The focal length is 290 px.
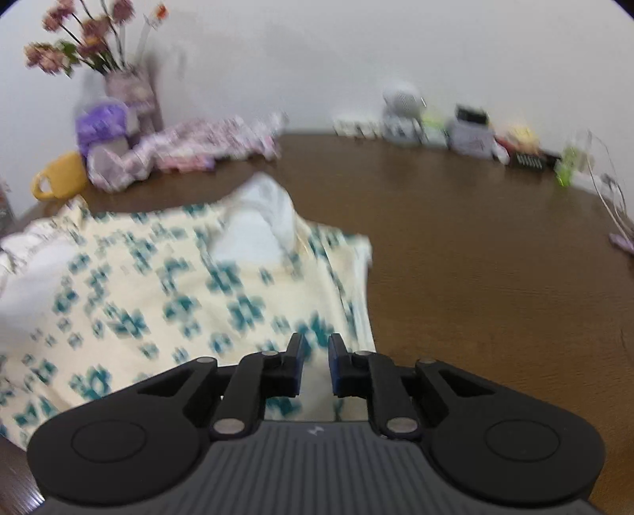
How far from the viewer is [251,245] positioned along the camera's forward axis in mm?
271

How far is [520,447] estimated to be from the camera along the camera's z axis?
40 millimetres

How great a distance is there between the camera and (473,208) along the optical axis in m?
0.344

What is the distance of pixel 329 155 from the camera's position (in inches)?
19.13

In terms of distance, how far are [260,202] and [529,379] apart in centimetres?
30.8

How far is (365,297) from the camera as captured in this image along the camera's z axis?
8.78 inches

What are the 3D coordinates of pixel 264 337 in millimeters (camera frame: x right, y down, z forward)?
(-35, 46, 192)

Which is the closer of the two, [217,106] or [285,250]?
[285,250]

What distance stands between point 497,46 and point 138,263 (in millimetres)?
791

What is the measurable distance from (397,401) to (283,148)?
1.773 ft

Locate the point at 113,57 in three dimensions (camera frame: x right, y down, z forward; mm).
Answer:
(-503, -524, 456)

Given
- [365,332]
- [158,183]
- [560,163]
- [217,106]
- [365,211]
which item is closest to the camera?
[365,332]

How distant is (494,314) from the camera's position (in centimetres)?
20.8

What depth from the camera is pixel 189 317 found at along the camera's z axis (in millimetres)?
206

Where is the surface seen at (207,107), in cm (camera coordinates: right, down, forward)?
(-28.6, -41.9, 64.8)

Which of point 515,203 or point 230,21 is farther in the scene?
point 230,21

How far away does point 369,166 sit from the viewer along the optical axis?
44.9cm

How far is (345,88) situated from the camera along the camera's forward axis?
1.912ft

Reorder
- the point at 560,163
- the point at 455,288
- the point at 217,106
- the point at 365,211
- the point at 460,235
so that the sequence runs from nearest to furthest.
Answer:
the point at 455,288, the point at 460,235, the point at 365,211, the point at 560,163, the point at 217,106

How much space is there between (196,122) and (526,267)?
63.6 centimetres

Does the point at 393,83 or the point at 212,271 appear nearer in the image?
the point at 212,271

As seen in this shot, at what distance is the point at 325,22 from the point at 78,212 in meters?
0.611

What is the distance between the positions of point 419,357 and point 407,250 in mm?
120
